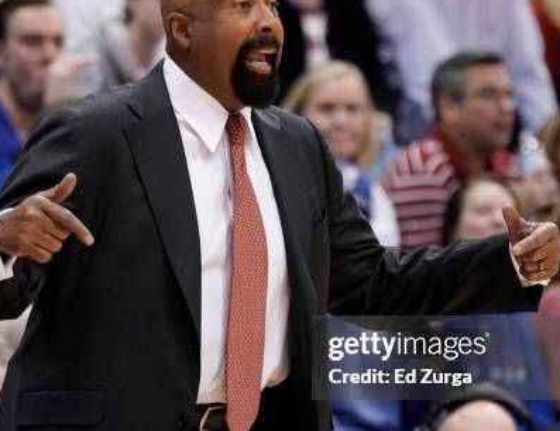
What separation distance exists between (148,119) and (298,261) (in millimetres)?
377

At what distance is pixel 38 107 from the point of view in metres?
14.8

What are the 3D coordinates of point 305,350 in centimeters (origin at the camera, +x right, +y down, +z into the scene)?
(5, 24, 663)

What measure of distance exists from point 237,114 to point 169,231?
457 millimetres

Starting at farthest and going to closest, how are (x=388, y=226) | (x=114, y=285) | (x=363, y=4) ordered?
(x=363, y=4), (x=388, y=226), (x=114, y=285)

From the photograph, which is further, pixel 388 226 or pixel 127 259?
pixel 388 226

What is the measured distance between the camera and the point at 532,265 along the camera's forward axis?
22.5 ft

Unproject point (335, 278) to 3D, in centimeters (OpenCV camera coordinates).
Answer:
(11, 12, 728)

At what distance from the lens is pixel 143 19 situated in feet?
51.8

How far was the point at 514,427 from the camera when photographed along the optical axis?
34.8ft

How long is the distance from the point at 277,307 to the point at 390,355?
0.86 ft

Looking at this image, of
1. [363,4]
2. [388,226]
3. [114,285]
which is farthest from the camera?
[363,4]

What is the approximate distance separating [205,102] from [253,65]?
183 millimetres

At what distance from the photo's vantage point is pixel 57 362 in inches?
251

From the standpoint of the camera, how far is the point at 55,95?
1439 centimetres

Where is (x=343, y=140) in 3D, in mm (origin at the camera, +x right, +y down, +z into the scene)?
(261, -310, 15070)

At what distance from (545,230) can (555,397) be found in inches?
22.5

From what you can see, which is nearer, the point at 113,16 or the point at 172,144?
the point at 172,144

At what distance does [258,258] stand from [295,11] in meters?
10.8

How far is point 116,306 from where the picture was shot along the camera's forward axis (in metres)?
6.37

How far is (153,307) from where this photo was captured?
6375mm

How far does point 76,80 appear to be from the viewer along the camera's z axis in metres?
14.7
